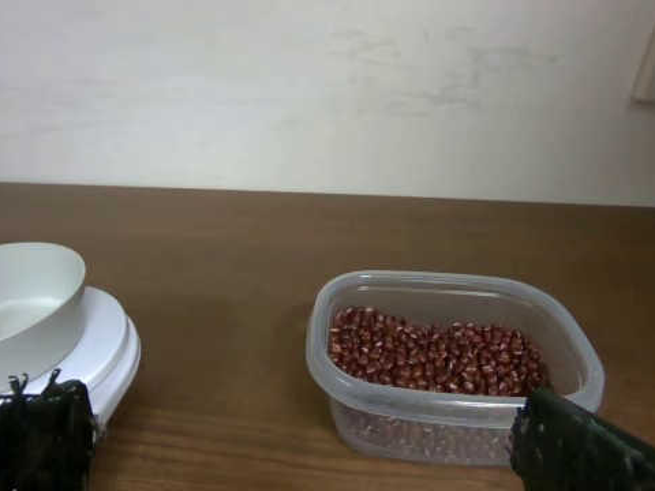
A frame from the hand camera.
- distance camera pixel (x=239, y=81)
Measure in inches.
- 22.2 inches.
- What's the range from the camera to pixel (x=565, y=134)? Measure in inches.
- 22.6 inches.
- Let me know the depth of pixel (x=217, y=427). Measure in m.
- 0.287 meters.
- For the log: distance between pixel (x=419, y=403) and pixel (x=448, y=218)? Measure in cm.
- 38.3 centimeters.
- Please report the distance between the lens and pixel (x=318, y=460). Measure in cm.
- 27.0 centimeters.
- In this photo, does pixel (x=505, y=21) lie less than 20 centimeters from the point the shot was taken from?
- No.
